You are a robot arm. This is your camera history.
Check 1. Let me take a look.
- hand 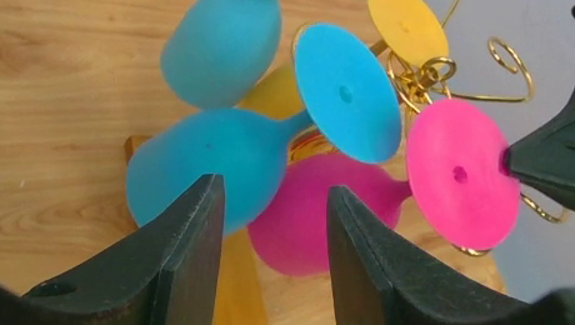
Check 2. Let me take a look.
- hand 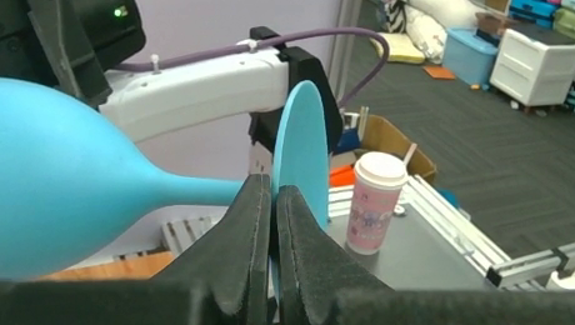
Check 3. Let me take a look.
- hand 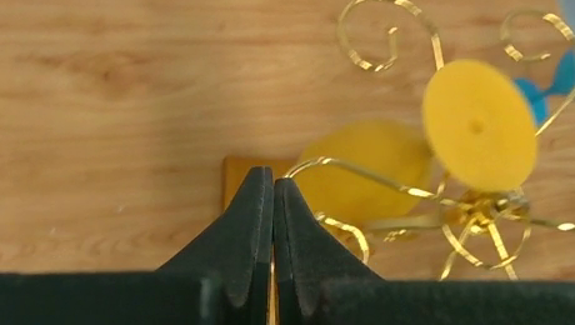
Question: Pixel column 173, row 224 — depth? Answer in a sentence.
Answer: The scene depth at pixel column 173, row 224 is 54.0 centimeters.

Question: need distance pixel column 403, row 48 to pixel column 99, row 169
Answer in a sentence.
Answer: A string stretched from pixel column 403, row 48 to pixel column 99, row 169 would measure 40.6 centimeters.

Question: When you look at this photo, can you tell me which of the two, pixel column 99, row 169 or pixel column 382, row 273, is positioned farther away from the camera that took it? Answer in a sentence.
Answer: Looking at pixel column 99, row 169 and pixel column 382, row 273, the one further back is pixel column 382, row 273.

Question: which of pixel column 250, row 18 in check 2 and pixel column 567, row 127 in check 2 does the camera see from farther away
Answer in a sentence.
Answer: Ranking pixel column 250, row 18 in check 2 and pixel column 567, row 127 in check 2 by depth, the farther comes out as pixel column 567, row 127 in check 2.

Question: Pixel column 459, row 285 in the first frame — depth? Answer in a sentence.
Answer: Pixel column 459, row 285 in the first frame has a depth from the camera of 7.9 centimeters.

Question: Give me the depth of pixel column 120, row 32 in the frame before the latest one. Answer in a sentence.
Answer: The distance between the lens and pixel column 120, row 32 in the frame before the latest one is 38.9 centimeters.

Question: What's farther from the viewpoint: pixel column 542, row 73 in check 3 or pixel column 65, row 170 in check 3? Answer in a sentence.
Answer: Measured from the camera, the farther of pixel column 542, row 73 in check 3 and pixel column 65, row 170 in check 3 is pixel column 542, row 73 in check 3.

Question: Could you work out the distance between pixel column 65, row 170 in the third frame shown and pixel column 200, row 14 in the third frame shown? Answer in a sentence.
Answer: Going straight from pixel column 65, row 170 in the third frame shown to pixel column 200, row 14 in the third frame shown covers 23.0 centimeters.

